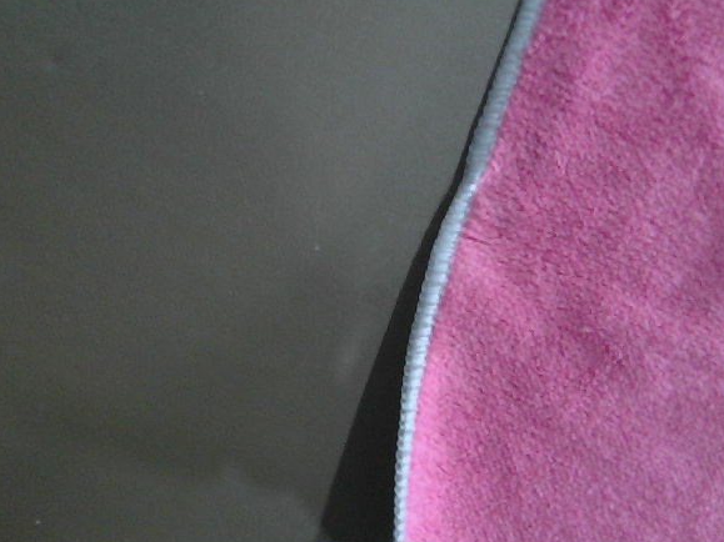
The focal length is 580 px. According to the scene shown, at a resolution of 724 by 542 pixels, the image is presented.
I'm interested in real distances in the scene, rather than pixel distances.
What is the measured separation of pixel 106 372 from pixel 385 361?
0.080m

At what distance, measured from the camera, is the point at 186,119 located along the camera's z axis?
164mm

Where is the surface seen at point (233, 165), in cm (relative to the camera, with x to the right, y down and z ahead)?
(-3.7, -3.0, 16.6)

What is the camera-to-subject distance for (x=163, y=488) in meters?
0.169

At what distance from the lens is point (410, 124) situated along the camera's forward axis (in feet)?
0.559

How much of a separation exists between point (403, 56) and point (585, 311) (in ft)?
0.306

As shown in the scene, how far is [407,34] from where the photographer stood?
169 millimetres

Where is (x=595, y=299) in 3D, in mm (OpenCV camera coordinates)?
(71, 9, 177)

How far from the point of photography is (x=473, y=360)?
0.573 ft

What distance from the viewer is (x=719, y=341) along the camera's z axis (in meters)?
0.182

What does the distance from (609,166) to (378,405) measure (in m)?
0.100

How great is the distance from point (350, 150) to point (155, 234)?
0.199ft

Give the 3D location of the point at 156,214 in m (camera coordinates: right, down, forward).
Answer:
(-0.058, -0.016, 0.164)

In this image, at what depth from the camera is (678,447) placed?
7.19 inches

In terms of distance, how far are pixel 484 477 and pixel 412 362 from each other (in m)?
0.043

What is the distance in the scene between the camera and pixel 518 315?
0.574ft

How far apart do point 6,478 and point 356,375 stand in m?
0.104

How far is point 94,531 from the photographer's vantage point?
0.549ft
